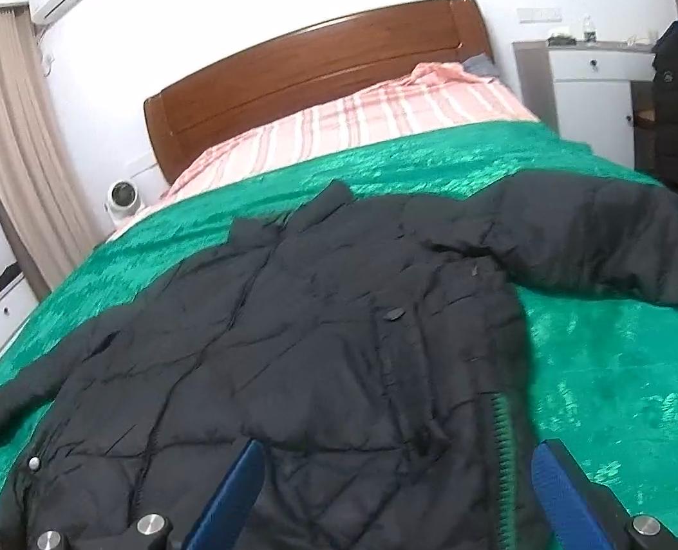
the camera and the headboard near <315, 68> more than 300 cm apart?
Nope.
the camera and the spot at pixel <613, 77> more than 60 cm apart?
Yep.
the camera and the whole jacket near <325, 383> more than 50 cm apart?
Nope.
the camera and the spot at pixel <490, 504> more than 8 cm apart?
Yep.
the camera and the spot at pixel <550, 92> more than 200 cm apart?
Nope.
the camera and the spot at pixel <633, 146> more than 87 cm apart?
Yep.
